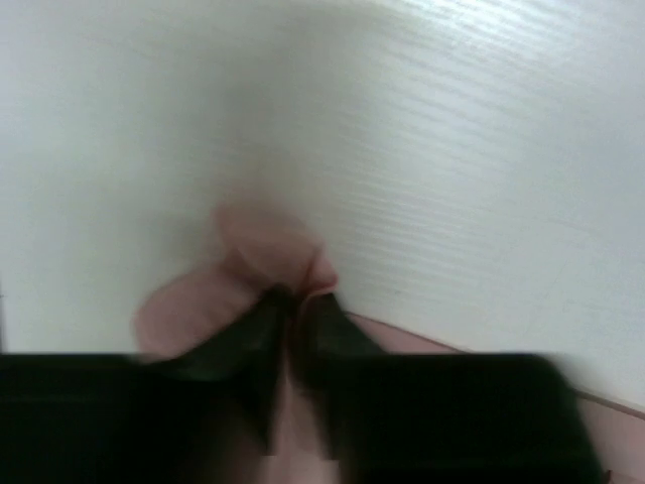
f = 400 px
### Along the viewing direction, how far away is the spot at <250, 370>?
roughly 6.9 centimetres

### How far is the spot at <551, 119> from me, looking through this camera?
roughly 11.2 centimetres

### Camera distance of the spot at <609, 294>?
roughly 14.0 centimetres

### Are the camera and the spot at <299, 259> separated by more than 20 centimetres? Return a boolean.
false

